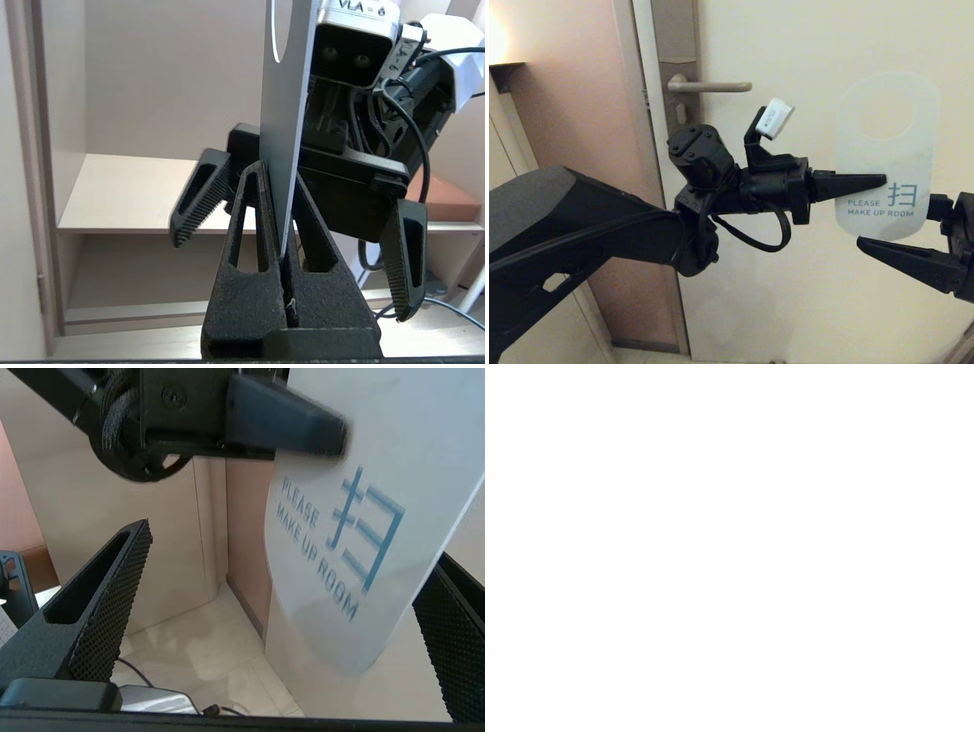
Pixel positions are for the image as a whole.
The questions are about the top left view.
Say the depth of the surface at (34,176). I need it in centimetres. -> 65.5 cm
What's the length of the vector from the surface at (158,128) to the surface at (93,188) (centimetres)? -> 31.2 cm
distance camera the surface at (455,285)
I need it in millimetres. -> 1343 mm
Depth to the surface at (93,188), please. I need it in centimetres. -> 97.5 cm
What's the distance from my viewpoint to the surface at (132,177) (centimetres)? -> 107.3 cm
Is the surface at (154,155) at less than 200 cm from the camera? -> Yes
